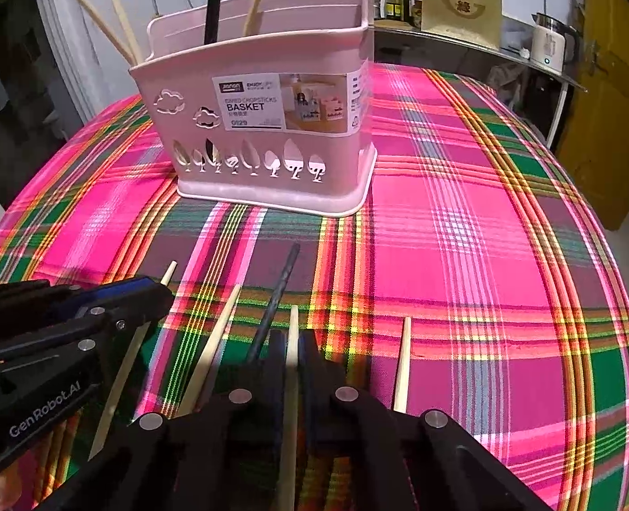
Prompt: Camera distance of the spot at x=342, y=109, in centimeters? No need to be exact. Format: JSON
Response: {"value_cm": 13}

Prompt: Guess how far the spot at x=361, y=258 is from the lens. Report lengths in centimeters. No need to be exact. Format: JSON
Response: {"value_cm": 15}

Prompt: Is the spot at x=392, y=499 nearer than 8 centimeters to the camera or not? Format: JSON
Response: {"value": true}

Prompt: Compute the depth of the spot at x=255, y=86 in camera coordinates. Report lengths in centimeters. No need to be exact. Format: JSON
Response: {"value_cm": 12}

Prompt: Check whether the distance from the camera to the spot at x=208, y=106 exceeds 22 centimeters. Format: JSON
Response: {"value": false}

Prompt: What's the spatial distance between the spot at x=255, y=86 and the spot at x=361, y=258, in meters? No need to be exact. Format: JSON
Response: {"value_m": 0.11}

